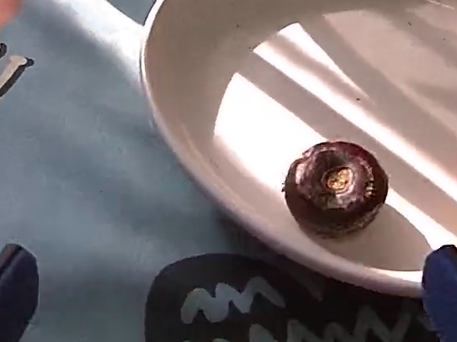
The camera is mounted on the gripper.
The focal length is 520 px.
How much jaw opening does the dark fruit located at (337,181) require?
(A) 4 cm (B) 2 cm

(A)

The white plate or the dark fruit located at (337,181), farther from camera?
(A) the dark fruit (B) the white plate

(B)

